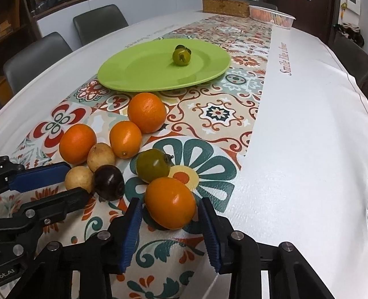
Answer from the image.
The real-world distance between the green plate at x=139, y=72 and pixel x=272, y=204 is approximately 261 millimetres.
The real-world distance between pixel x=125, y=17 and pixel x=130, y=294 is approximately 1536 millimetres.
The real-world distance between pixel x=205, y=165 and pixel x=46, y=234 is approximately 160 millimetres.
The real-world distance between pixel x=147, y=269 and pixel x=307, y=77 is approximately 393 millimetres.
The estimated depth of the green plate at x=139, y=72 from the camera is 262 millimetres.
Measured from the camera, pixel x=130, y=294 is 86 millimetres away.
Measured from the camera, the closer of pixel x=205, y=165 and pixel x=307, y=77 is pixel x=205, y=165.
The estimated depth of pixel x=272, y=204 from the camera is 126 millimetres.
